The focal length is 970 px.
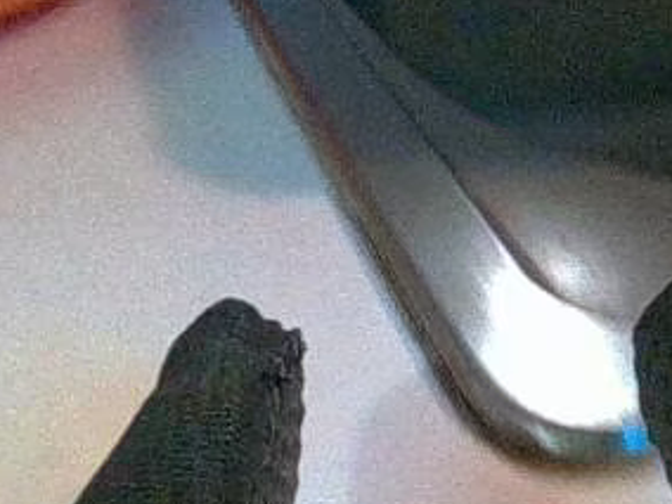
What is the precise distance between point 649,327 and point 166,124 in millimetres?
144

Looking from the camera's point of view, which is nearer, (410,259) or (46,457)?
(46,457)

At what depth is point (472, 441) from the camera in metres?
0.13

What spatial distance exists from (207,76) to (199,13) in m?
0.05

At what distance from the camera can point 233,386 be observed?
8.5 centimetres

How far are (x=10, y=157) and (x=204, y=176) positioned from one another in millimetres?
45

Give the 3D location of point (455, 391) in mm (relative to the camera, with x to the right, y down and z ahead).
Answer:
(18, 21, 143)

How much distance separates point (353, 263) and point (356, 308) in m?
0.01

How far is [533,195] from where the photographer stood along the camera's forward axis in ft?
0.62

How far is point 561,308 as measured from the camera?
152 millimetres

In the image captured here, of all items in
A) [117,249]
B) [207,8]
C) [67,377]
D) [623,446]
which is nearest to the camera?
[623,446]

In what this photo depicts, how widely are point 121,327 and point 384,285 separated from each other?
4.5 cm

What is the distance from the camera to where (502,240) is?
17.2 cm

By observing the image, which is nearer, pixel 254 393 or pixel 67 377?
pixel 254 393

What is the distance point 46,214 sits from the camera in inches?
7.56

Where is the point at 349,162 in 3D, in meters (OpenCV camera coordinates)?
(0.003, -0.018, 0.199)

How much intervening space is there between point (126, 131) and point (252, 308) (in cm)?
13.1

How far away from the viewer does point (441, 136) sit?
8.32 inches

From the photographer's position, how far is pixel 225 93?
23.8cm

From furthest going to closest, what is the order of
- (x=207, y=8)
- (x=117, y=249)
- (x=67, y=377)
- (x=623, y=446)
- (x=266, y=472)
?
(x=207, y=8) → (x=117, y=249) → (x=67, y=377) → (x=623, y=446) → (x=266, y=472)

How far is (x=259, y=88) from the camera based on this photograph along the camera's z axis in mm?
240

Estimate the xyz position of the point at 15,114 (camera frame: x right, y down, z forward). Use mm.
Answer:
(-75, -32, 231)

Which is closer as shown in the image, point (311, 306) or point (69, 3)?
point (311, 306)
